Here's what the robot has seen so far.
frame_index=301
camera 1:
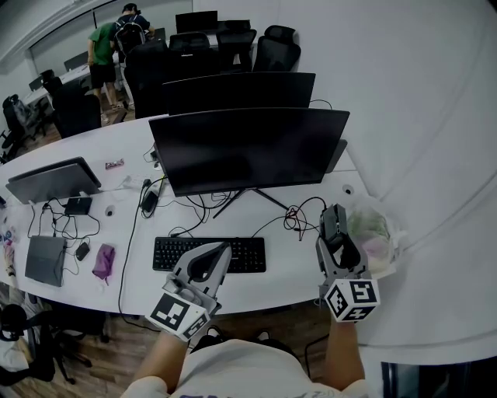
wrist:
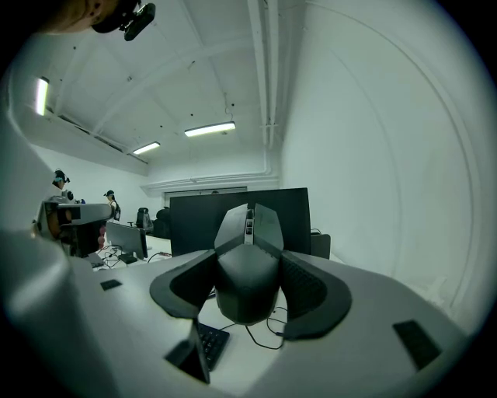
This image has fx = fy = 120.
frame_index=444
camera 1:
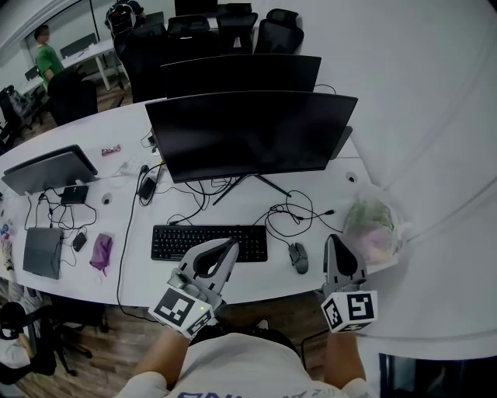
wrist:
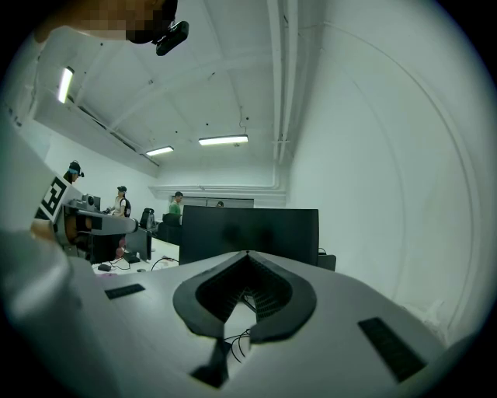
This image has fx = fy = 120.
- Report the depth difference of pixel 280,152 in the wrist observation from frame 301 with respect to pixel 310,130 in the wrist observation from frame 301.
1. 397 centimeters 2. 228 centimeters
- 2.
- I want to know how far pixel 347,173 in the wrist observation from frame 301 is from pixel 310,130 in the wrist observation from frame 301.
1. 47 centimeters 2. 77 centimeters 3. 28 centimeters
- 2.
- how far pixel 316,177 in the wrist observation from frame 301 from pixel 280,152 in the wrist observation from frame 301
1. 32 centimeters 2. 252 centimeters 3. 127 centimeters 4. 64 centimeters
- 2.
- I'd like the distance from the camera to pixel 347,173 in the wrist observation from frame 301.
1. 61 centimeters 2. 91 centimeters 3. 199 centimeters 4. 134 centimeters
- 1.
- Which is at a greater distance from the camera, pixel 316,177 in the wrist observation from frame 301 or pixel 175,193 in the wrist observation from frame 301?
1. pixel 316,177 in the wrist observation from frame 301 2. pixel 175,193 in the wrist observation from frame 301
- 2.
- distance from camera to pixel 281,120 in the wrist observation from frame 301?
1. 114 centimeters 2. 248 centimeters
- 2.
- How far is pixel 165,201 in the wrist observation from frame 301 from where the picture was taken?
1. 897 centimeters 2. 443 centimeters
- 2.
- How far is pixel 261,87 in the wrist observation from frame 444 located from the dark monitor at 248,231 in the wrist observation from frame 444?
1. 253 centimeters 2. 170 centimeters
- 1.
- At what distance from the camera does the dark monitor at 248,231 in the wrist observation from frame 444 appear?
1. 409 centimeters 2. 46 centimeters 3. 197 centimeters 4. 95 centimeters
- 2.
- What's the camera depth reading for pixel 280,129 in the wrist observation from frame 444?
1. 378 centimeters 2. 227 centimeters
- 2.
